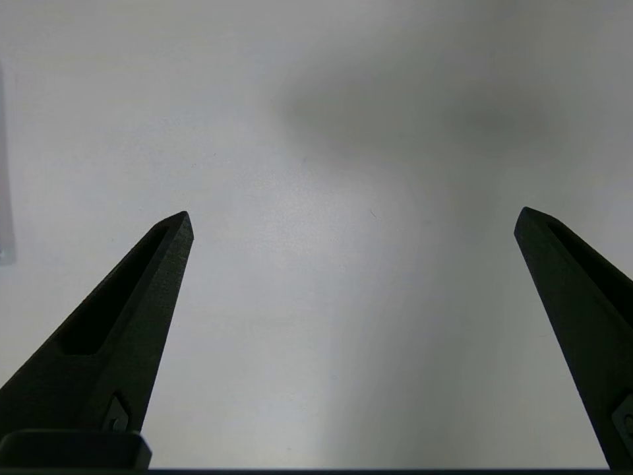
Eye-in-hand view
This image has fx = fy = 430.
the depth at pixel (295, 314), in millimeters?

245 millimeters

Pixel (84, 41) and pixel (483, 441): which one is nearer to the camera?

Pixel (84, 41)

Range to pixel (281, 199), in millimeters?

227 millimeters

